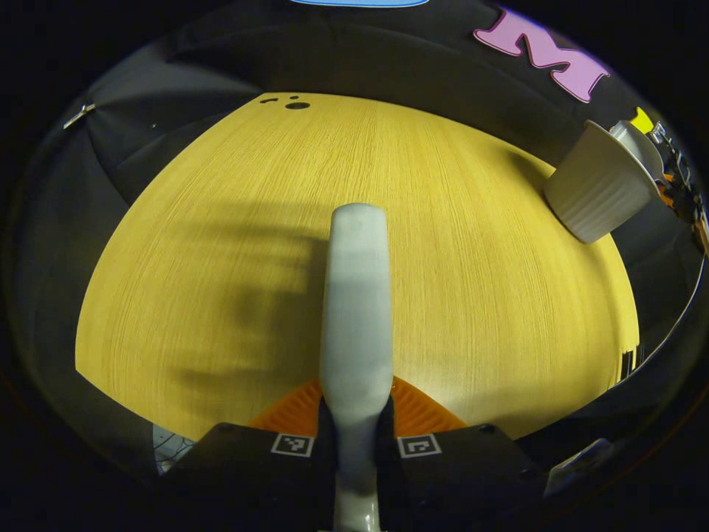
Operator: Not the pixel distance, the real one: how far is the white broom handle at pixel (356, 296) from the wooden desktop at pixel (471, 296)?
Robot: 16.4 centimeters
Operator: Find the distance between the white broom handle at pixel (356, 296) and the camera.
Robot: 12.0 centimeters
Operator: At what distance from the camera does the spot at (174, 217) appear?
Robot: 22.3 centimeters
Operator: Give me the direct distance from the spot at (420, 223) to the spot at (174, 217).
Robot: 30.2 centimeters
